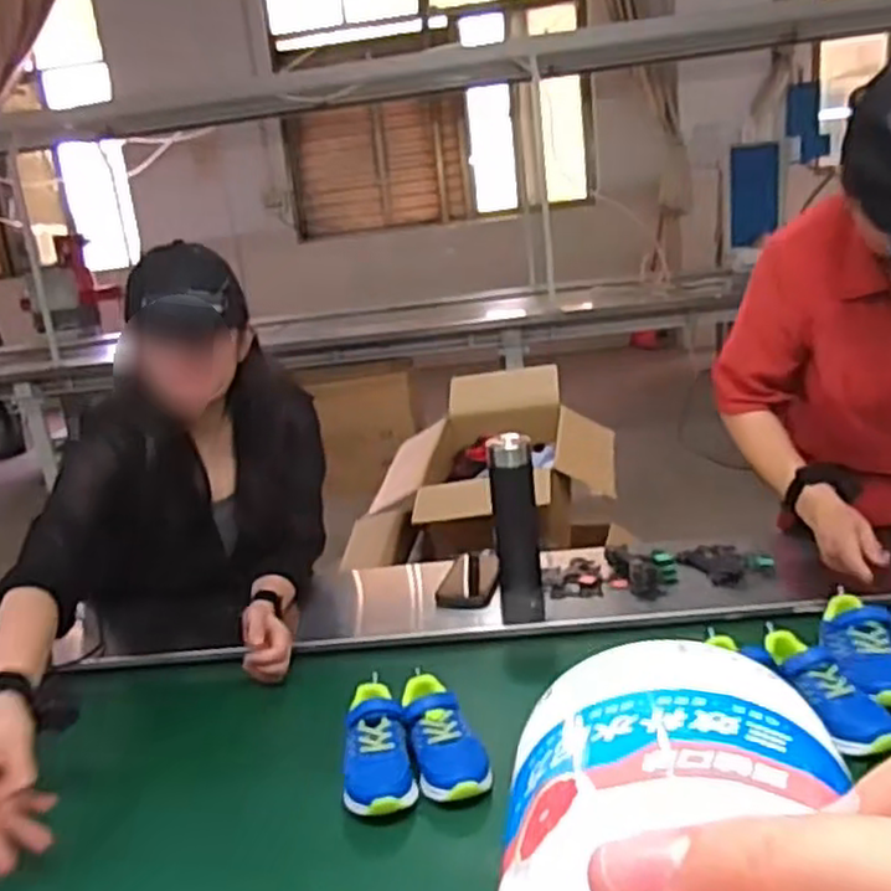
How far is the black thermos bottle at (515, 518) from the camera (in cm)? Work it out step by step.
Edge pixels: (507, 432), (525, 625)
Actual span ≈ 28.1 cm
Span in pixels = sqrt((525 - 507)^2 + (625 - 432)^2) = 194 px
Focal length ≈ 880 px
Distance from the camera = focal length * actual span / span in pixels = 880 * 28.1 / 194 = 127.5 cm
